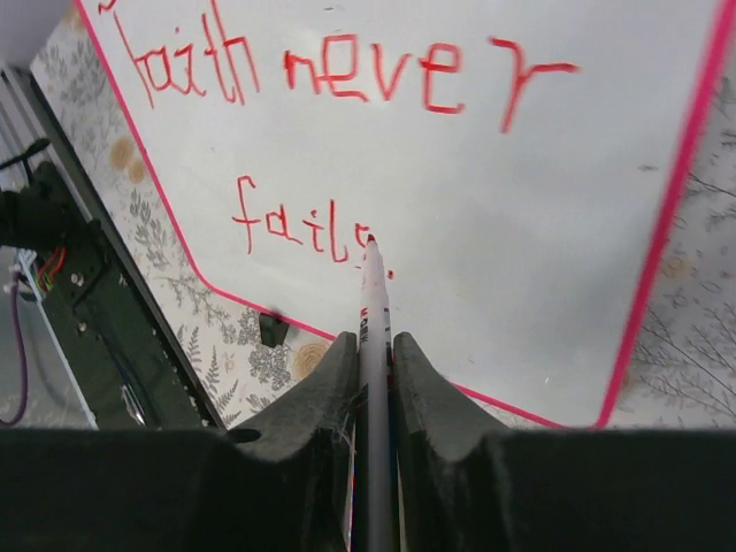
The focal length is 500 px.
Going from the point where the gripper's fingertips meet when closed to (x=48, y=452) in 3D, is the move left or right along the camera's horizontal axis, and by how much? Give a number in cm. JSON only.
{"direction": "left", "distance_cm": 2.4}

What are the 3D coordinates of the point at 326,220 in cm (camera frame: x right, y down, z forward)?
(-2.5, -3.4, 30.6)

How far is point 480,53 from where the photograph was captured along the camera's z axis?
0.19 m

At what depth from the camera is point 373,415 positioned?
0.361ft

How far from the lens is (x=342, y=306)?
35.3 cm

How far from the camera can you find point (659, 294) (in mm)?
315

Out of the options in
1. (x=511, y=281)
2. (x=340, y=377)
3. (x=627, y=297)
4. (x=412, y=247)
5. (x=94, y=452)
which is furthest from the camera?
(x=412, y=247)

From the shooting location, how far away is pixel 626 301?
0.733ft

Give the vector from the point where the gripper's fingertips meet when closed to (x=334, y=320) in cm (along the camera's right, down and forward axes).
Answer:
(-2.7, 1.3, 22.0)

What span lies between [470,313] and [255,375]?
237 mm

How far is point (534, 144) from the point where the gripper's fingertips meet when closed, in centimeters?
11.3

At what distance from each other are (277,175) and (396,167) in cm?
8.8

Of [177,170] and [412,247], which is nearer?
[412,247]

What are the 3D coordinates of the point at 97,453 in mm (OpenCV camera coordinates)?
(-18, 12, 33)

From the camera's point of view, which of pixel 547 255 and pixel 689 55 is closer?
pixel 689 55

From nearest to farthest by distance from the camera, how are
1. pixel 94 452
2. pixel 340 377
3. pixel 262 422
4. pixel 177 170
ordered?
1. pixel 94 452
2. pixel 262 422
3. pixel 340 377
4. pixel 177 170

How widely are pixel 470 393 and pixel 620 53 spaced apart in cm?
22.4

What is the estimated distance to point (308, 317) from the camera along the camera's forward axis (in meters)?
0.39

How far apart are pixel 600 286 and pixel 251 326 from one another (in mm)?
319

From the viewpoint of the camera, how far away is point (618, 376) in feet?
0.83

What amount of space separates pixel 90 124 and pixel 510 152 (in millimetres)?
581

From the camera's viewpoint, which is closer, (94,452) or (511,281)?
(94,452)

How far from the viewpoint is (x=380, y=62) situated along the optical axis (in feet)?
0.72

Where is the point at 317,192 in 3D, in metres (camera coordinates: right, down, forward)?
(-0.029, -0.049, 0.294)

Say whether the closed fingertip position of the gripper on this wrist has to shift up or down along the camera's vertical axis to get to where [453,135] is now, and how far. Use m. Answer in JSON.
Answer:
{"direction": "up", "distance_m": 0.083}

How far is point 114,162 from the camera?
58.0 cm

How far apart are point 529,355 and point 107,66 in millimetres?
327
